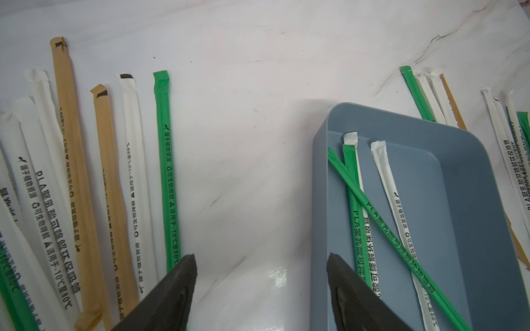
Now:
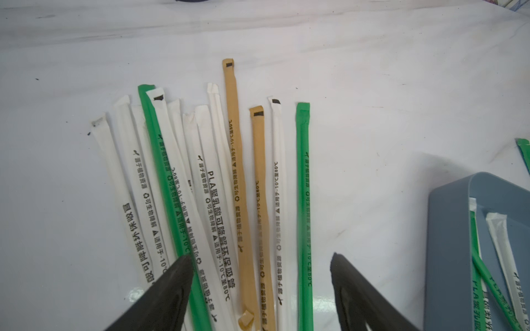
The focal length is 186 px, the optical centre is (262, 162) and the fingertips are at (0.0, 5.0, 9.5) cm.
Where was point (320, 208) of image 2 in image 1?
[190, 180]
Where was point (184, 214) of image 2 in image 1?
out of view
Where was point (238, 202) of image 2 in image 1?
[73, 198]
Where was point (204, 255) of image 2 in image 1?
[27, 268]
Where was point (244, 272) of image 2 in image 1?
[82, 272]
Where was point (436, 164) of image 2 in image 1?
[321, 108]
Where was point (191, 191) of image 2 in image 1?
[6, 200]
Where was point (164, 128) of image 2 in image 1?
out of view
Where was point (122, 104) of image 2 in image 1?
out of view
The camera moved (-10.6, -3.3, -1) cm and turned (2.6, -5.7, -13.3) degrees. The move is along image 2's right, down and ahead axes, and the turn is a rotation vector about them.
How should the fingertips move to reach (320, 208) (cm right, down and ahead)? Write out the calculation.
Same point in image 1: (190, 180)
Lens distortion: small
Without the rotation = (190, 180) rotated by (-2.6, 5.7, 13.3) degrees = (207, 173)
Parallax in x = 207 − 320 = -113 px
Pixels from centre = 207 − 262 = -55 px
Depth = (focal length × move right − pixels from centre × move ahead) ÷ parallax = (186 × (-10.6) − (-55) × (-1)) ÷ (-113) = (-1971.6 − 55) ÷ (-113) = -2026.6 ÷ (-113) = 17.9 cm
Right of the camera ≈ 5.6 cm
Down from the camera ≈ 4.2 cm
From the fingertips = (right, down, depth) − fingertips = (5.6, 4.2, 17.9) − (0.0, 5.0, 9.5) = (5.6, -0.8, 8.4) cm
Between the fingers? no
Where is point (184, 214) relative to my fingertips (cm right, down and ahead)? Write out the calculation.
Same point in image 1: out of view, so can't triangulate
Estimated depth ≈ 14.7 cm
Right of the camera ≈ -6.2 cm
Down from the camera ≈ 3.9 cm
From the fingertips = (right, down, depth) − fingertips = (-6.2, 3.9, 14.7) − (0.0, 5.0, 9.5) = (-6.2, -1.1, 5.2) cm
Between the fingers? no
